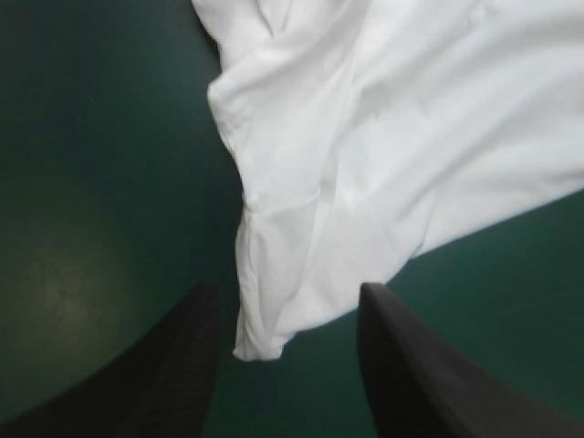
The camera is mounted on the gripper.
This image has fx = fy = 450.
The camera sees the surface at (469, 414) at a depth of 63 millimeters.
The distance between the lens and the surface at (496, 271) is 289 millimeters.
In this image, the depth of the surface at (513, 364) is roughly 292 millimeters.
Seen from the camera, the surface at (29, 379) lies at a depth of 265 millimeters.
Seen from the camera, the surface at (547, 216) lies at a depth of 291 millimeters.
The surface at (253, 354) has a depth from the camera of 266 millimeters.
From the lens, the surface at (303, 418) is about 281 millimeters away.
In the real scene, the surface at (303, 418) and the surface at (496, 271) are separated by 152 millimeters, point to point.
